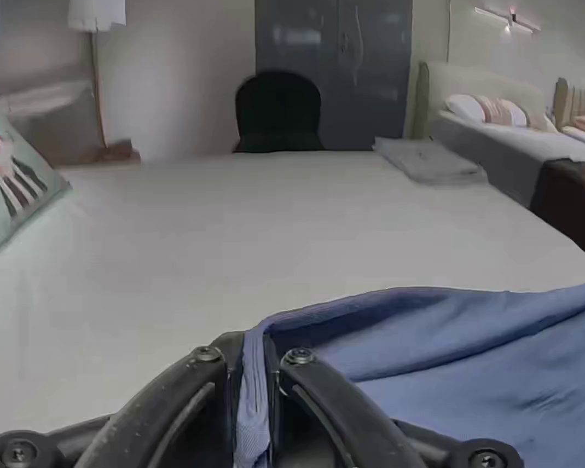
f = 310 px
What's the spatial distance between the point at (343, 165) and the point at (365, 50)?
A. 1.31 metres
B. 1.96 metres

B

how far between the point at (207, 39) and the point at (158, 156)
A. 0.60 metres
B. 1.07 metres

B

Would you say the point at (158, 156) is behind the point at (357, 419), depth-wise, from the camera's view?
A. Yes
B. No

A

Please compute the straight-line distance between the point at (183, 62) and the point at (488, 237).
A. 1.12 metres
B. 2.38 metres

B

